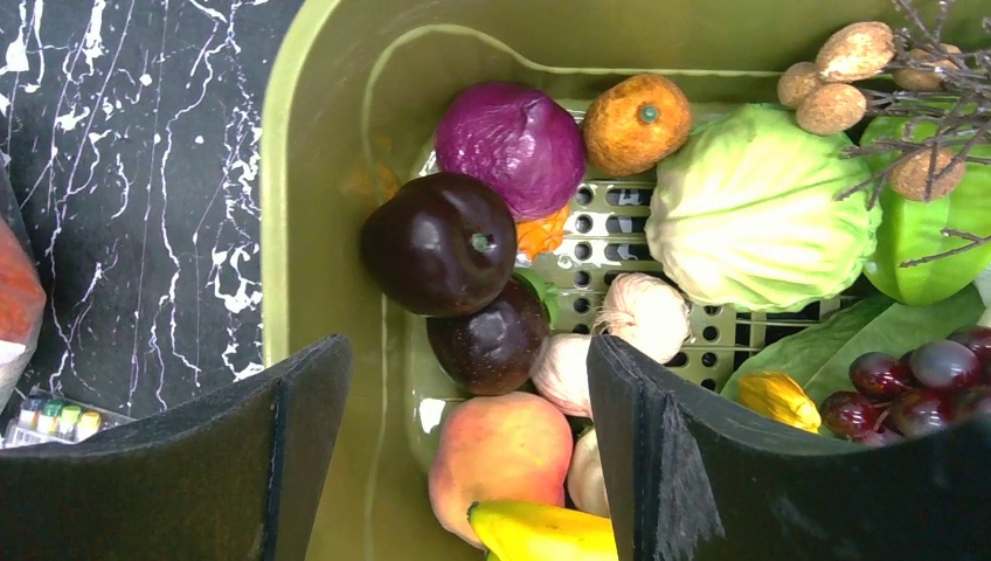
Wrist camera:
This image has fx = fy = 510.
Prompt: lateral delta fingertips to the bag at x=22, y=295
[1] 248 millimeters to the left
[2] 248 millimeters to the right
Response: 1

Prompt: Forward gap along the gripper's axis between gripper tips and the bag at x=22, y=295?
[1] 171 millimeters
[2] 93 millimeters
Response: 2

